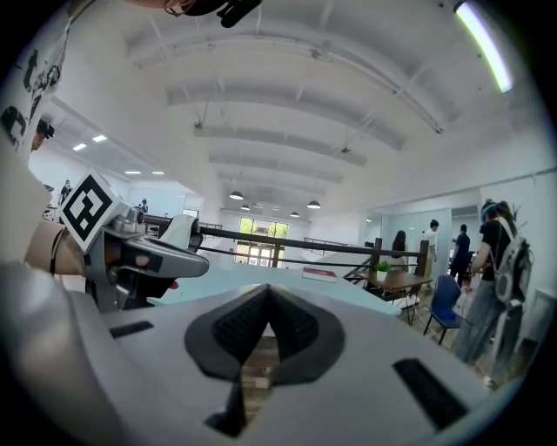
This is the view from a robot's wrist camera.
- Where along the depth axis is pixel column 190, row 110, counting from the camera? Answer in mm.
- That's 2297 mm.
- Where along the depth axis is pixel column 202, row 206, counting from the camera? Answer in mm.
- That's 5091 mm.
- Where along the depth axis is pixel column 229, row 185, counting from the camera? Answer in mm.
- That's 6052 mm.
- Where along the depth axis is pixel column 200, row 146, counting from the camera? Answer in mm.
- That's 4000 mm.
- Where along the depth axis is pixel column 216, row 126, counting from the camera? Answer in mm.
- That's 3209 mm.
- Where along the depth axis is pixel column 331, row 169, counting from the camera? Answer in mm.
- That's 4753 mm.
